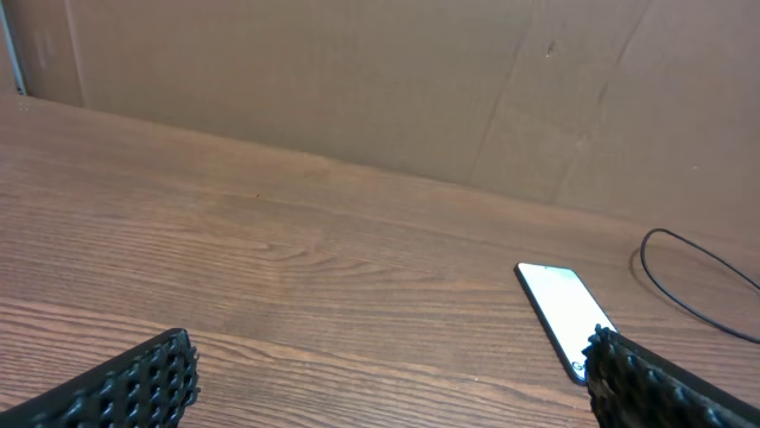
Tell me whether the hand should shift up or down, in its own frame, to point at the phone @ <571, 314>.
Down.
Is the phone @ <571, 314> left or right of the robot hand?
Right.
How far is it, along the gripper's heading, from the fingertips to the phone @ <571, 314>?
23 centimetres.
